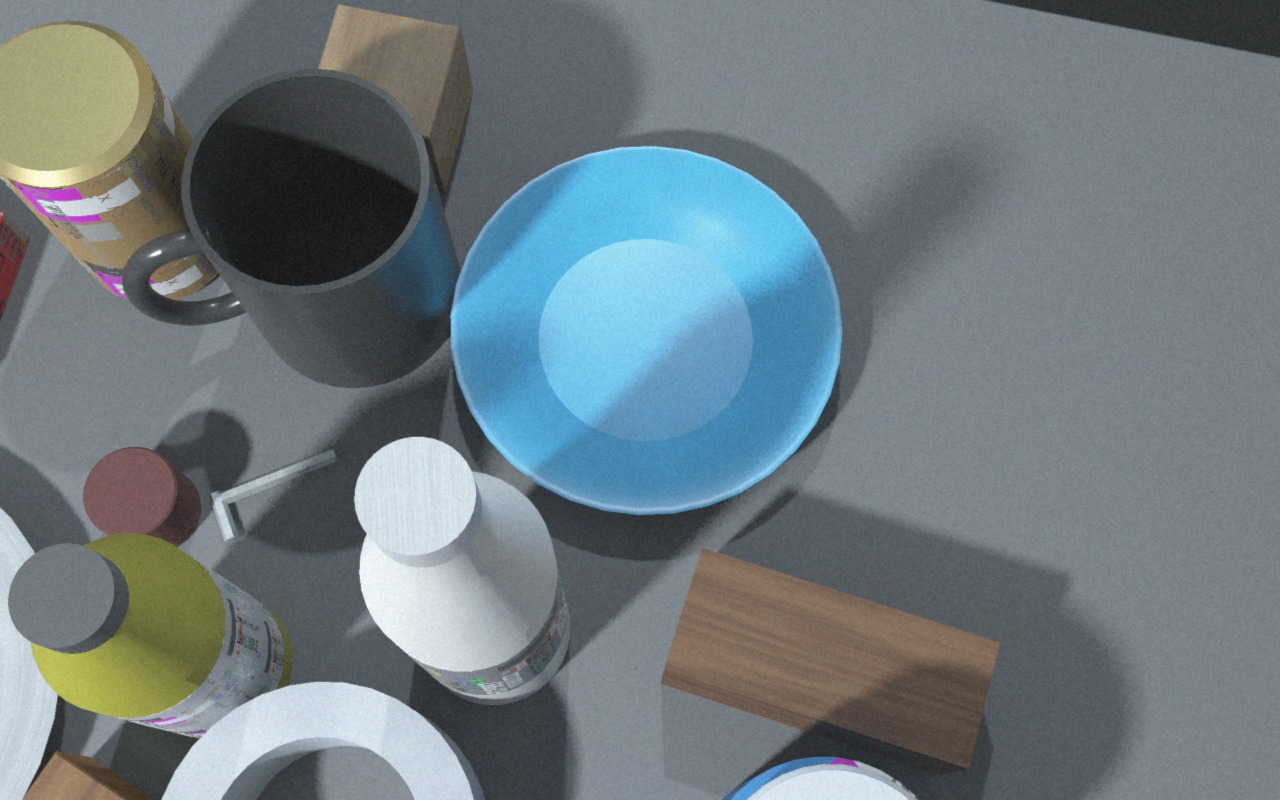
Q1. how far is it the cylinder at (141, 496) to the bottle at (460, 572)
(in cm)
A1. 22.3 cm.

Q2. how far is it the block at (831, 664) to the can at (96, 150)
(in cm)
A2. 31.8 cm.

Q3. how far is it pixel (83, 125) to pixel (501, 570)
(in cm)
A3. 23.2 cm.

